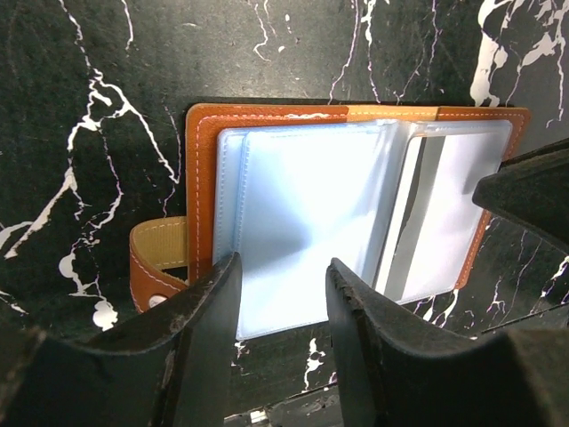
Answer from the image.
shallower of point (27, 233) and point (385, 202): point (27, 233)
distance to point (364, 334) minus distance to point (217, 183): -5.5 cm
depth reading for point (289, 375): 21.2 cm
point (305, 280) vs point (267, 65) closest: point (267, 65)
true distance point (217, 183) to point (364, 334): 7.6 cm
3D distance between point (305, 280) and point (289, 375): 7.4 cm
